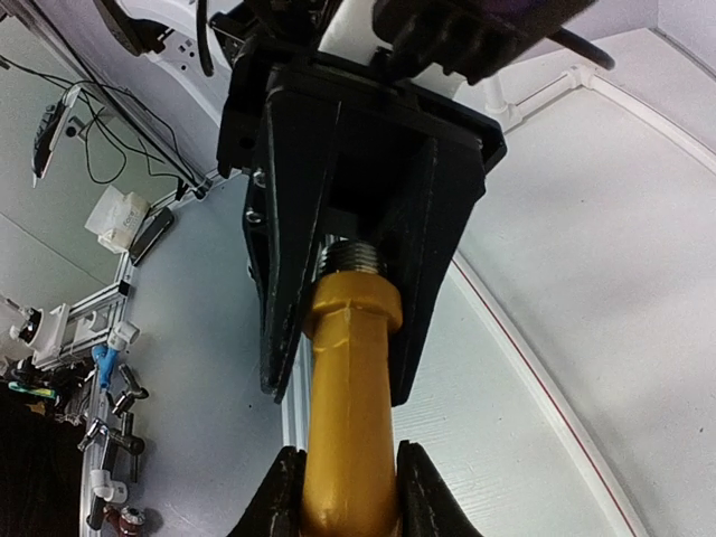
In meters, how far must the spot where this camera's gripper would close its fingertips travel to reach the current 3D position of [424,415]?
0.321

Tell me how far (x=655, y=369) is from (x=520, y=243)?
218 mm

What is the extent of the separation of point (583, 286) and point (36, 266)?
1.930m

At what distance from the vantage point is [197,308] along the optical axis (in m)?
0.629

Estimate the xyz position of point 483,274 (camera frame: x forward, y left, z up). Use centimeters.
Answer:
(44.2, -16.0, -0.7)

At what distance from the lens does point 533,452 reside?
317 millimetres

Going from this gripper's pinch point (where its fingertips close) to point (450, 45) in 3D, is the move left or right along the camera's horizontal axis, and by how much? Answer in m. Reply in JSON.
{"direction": "right", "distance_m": 0.022}

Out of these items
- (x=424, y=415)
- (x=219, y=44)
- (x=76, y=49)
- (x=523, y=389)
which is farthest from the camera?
(x=76, y=49)

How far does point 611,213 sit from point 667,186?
0.098 meters

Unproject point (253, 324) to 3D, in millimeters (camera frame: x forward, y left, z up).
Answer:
(550, 142, -82)

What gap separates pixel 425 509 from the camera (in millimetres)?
63

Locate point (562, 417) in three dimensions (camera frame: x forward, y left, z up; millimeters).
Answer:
(318, -206, -145)

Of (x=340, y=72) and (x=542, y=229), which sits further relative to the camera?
(x=542, y=229)

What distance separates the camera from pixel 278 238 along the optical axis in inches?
3.81

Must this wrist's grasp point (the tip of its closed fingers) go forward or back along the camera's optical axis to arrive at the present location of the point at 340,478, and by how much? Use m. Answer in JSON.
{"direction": "back", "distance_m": 0.022}

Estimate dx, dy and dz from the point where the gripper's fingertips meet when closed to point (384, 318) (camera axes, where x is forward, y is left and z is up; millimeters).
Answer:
(5, -7, 39)

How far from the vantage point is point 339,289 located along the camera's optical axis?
0.096 meters

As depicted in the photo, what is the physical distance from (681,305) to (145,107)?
2.907 ft

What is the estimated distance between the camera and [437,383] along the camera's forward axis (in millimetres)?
400

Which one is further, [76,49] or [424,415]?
[76,49]

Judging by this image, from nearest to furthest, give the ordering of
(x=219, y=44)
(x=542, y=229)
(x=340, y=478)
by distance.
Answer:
(x=340, y=478), (x=219, y=44), (x=542, y=229)

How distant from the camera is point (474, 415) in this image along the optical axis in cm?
36.4

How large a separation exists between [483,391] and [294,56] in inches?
14.25

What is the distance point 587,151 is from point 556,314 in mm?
250

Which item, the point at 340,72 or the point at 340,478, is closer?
the point at 340,478

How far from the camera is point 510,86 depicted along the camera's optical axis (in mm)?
574

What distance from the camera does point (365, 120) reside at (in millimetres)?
112
